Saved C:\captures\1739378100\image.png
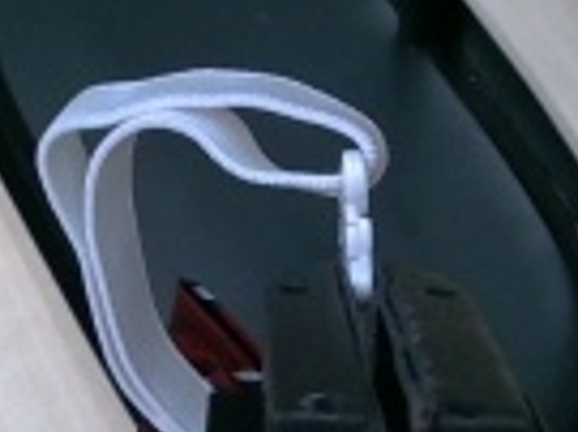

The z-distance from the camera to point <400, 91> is 322 mm.
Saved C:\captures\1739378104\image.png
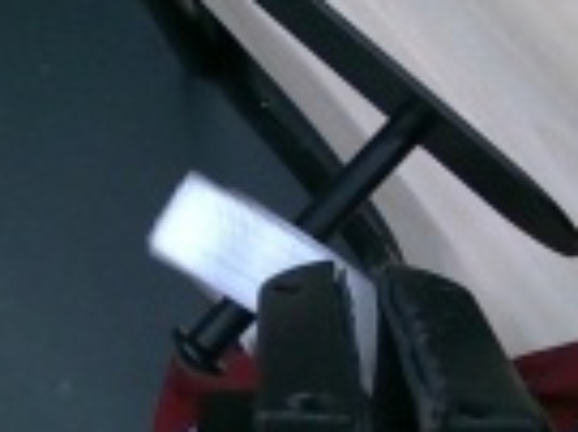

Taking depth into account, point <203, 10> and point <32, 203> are 86 mm apart.
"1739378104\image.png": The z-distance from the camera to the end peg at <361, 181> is 98 mm.
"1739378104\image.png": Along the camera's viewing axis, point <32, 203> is 308 mm out.
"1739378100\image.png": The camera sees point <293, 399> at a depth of 77 mm.
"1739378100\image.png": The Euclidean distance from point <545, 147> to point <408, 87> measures 51 mm.
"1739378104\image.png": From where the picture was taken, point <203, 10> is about 284 mm away.
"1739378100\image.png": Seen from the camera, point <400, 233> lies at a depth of 310 mm.
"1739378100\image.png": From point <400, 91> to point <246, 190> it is 63 mm.
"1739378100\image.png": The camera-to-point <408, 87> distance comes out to 322 mm.
